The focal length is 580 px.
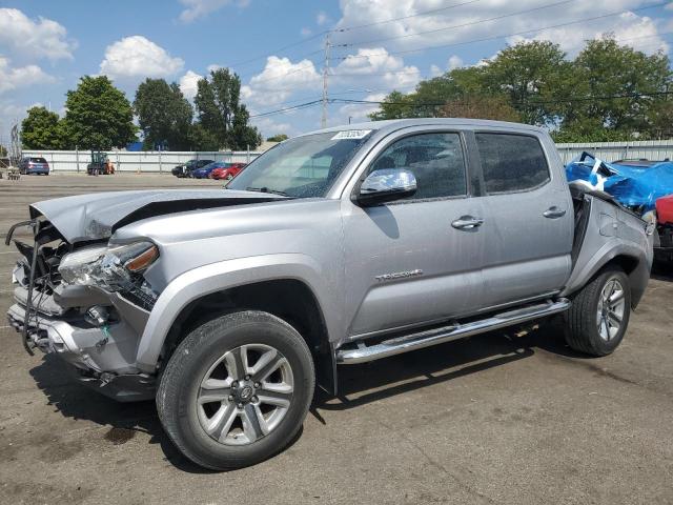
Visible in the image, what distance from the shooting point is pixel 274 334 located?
10.0ft

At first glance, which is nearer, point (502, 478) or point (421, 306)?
point (502, 478)

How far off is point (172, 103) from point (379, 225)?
79946 millimetres

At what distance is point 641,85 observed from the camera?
214 ft

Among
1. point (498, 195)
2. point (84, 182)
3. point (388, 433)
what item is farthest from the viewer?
point (84, 182)

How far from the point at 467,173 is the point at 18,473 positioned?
10.6 feet

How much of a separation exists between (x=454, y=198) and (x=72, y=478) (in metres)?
2.80

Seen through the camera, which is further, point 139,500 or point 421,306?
point 421,306

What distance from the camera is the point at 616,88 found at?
6600 cm

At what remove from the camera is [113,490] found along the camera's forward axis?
2896 mm

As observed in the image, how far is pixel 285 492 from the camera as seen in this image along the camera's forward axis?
114 inches

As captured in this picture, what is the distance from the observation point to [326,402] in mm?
3975

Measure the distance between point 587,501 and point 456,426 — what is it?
3.03ft

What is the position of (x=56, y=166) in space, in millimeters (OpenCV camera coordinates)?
(-31125, -9518, 64438)

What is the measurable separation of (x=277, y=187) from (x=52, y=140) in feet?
273

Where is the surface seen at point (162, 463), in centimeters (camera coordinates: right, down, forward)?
(-95, 115, 316)

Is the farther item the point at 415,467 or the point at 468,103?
the point at 468,103

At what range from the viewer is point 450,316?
3926mm

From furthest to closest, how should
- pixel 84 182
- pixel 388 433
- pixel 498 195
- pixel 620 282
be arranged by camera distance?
pixel 84 182 → pixel 620 282 → pixel 498 195 → pixel 388 433

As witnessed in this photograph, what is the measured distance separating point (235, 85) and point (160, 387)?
75020 millimetres

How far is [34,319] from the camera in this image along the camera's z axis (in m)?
3.23

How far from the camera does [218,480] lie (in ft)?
9.85

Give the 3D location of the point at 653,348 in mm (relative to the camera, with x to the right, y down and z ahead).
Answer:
(2909, 883, 5324)
